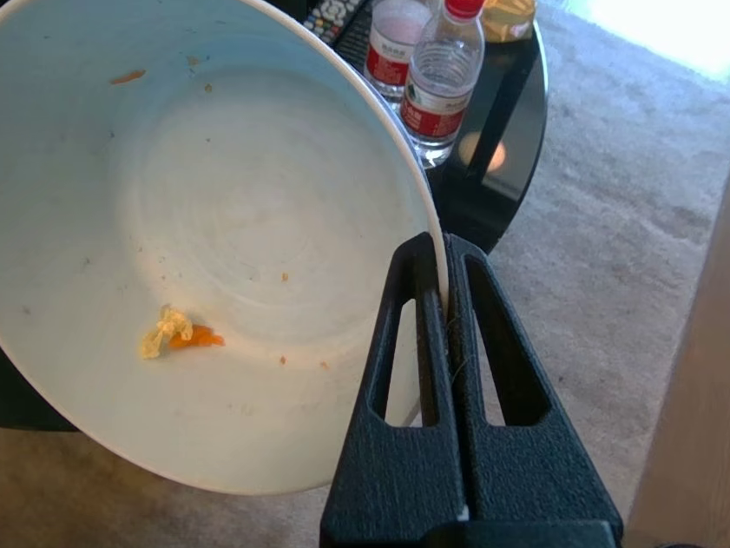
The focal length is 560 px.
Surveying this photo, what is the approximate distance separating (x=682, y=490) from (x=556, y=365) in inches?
11.30

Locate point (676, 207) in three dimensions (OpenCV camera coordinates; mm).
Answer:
(657, -141, 1141)

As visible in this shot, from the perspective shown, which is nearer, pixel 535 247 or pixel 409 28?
pixel 409 28

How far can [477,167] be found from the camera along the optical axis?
628 millimetres

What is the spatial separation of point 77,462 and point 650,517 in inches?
35.74

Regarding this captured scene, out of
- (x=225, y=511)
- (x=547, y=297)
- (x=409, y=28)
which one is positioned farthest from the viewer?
(x=547, y=297)

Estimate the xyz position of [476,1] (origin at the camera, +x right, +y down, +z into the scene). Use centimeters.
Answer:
(9.4, -22.7, 46.1)

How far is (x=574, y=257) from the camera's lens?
3.583 feet

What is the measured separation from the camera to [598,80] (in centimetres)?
128.9

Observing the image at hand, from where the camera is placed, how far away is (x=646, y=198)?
45.13 inches

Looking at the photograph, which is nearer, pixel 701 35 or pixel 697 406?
pixel 697 406

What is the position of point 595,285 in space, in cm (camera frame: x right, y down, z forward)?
(44.3, 2.2, 105.4)

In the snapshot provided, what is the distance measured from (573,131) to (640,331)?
476mm

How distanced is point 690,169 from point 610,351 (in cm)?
49.2

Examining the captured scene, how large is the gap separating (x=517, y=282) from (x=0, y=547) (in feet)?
3.020

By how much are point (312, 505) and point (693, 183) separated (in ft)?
3.324

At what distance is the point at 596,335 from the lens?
39.78 inches

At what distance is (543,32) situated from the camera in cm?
135.6

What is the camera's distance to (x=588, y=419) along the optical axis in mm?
946

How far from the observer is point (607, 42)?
1344 millimetres

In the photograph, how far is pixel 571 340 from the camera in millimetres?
1004

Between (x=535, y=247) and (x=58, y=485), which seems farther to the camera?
(x=535, y=247)

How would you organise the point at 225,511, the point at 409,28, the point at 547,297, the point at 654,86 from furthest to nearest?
the point at 654,86 → the point at 547,297 → the point at 225,511 → the point at 409,28
